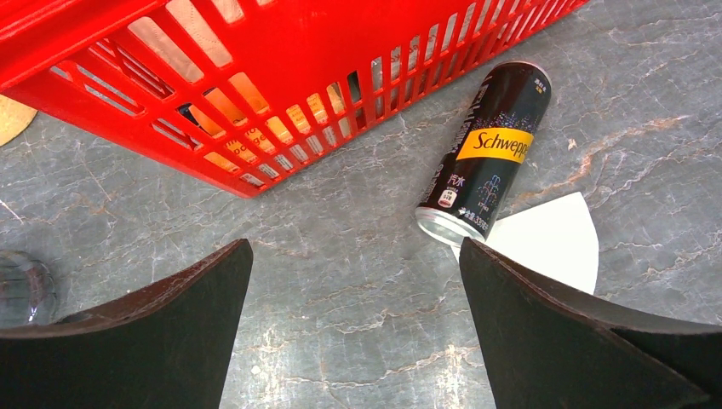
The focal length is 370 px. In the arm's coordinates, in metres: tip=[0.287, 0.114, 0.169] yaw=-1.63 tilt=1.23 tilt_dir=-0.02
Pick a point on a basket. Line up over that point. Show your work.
Basket: pixel (234, 97)
Spot straight below the gripper: (381, 291)
Offset right in the picture ~ -0.064 m
Offset up in the picture ~ 0.085 m
Picture right, in the arm's axes = (cos(yaw), sin(yaw)) = (cos(-1.63), sin(-1.63)) = (-0.059, -0.998)
Picture up, in the arm's axes = (-sin(yaw), cos(yaw)) = (0.998, -0.059)
Move = offset right * picture right + offset up * picture up = -0.064 * (-0.059, -0.998) + 0.085 * (0.998, -0.059) = (0.089, 0.059) m
New position = tip + move = (0.287, 0.114) + (0.089, 0.059) = (0.376, 0.173) m
Distance to move = sqrt(0.089**2 + 0.059**2) = 0.107 m
Lined up already (within 0.02 m)? 0.107 >= 0.02, so no
